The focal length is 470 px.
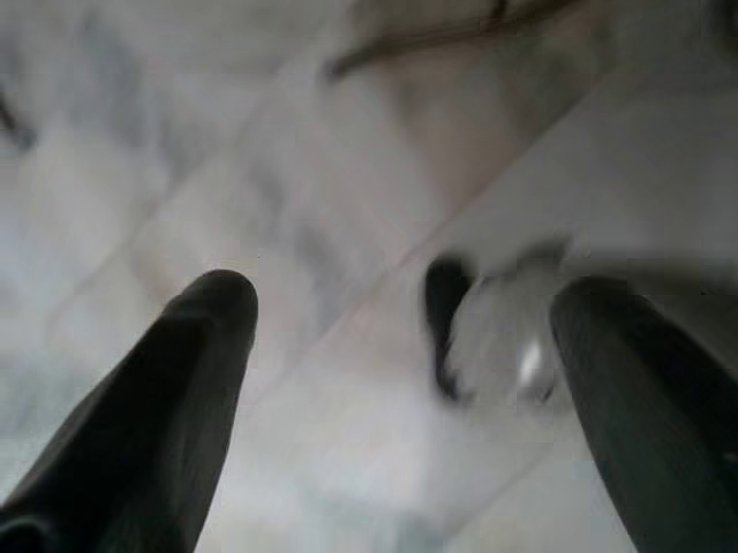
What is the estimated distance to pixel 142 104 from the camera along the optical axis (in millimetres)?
632

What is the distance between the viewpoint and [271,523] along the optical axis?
612mm

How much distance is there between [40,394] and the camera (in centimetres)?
62.2

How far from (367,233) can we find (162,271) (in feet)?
0.900

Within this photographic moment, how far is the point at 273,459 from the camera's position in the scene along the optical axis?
612 millimetres

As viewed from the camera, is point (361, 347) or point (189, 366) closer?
point (189, 366)

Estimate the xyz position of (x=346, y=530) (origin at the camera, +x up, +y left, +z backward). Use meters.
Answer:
(-0.333, 0.034, -0.608)

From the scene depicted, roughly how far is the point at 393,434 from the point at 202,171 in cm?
42.6

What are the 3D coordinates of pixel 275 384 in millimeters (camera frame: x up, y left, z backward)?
(-143, 127, -612)

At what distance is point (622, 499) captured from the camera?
7.7 cm

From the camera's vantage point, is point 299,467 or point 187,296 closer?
point 187,296

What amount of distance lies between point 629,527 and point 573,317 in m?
0.037

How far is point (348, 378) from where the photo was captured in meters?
0.610

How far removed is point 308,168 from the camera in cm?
61.3

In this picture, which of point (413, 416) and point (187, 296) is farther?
point (413, 416)

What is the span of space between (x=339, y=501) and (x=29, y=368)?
44.9 cm

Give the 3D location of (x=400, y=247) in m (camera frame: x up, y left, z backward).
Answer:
(0.035, -0.037, -0.608)

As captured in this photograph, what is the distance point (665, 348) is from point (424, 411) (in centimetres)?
56.0

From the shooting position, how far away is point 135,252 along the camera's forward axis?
0.619m

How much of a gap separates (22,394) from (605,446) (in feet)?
2.469

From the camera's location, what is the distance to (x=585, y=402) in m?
0.090
